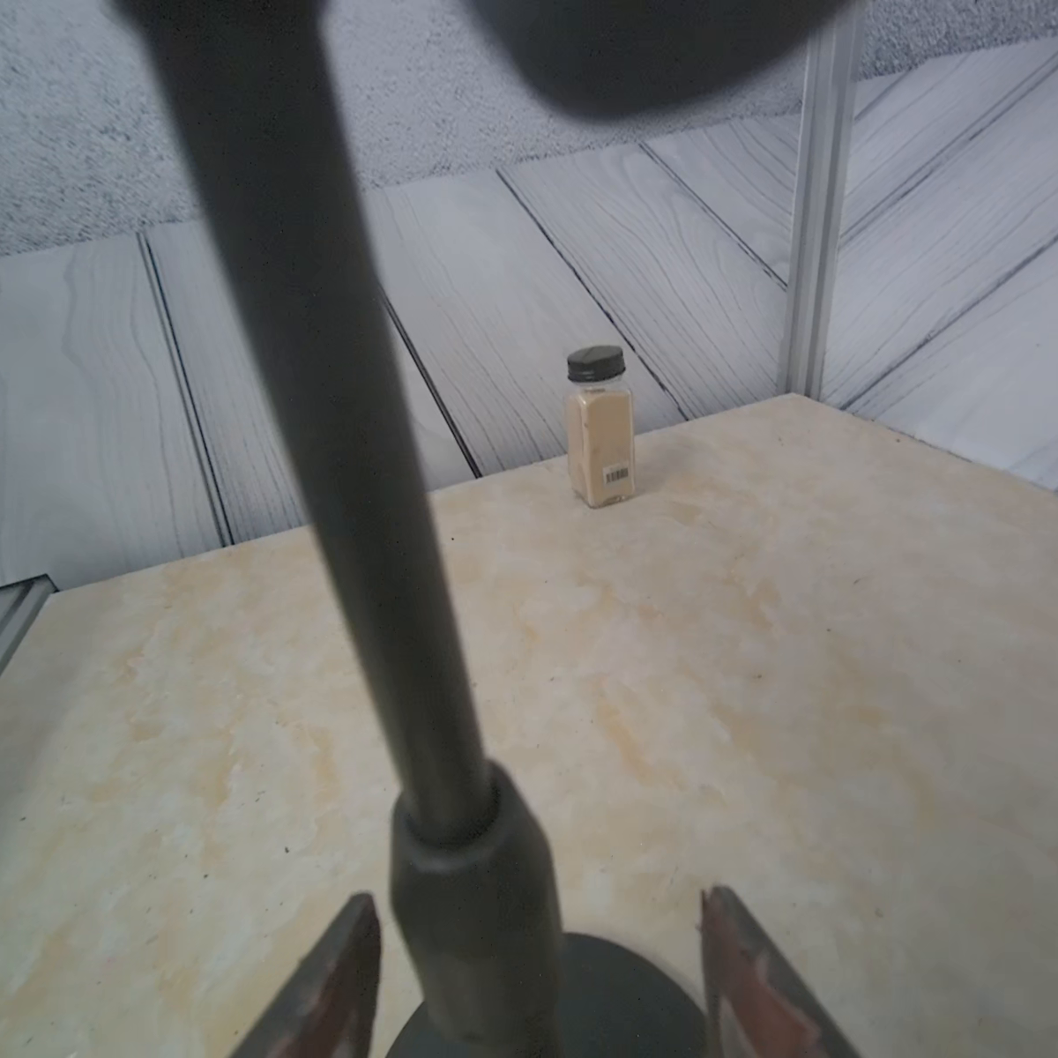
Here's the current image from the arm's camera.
**What's nearer the camera in this picture, the spice bottle or the pole?**
pole

**What's the spice bottle's width, in metres? Just the number.**
0.050

